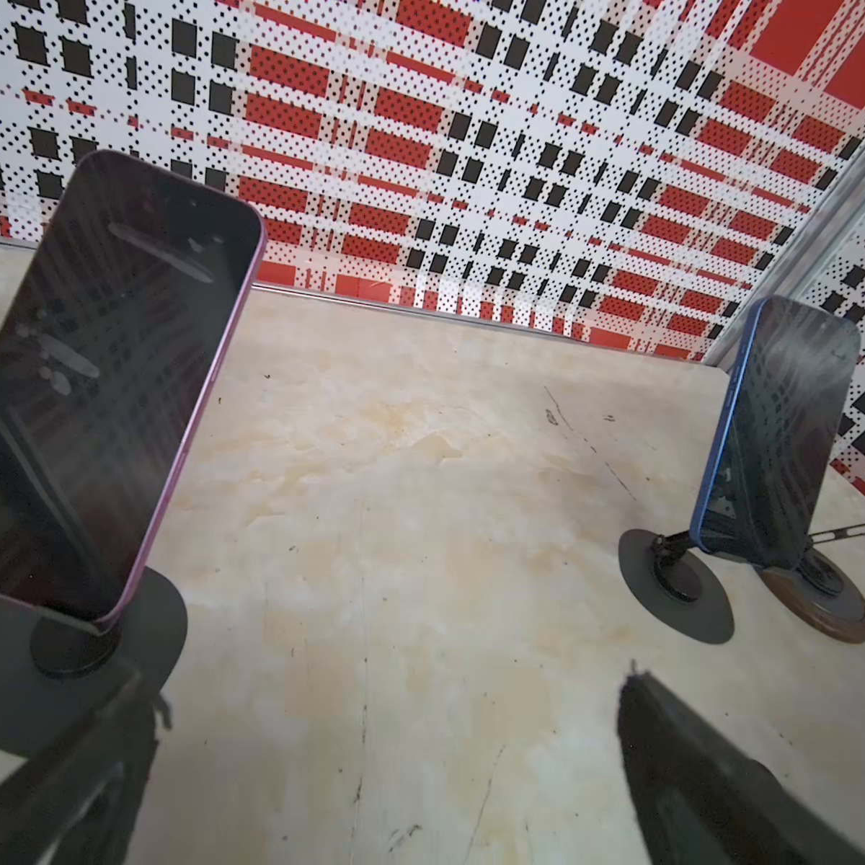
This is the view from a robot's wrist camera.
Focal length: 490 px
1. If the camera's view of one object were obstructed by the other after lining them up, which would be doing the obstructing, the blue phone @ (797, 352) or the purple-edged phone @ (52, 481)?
The purple-edged phone.
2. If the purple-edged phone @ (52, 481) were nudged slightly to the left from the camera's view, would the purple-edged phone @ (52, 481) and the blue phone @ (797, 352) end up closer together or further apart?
Further apart.
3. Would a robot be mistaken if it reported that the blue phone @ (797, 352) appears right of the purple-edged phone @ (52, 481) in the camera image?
No.
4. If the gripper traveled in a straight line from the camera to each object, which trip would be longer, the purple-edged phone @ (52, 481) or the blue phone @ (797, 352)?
The blue phone.
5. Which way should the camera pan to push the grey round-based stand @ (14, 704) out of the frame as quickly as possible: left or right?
Right.
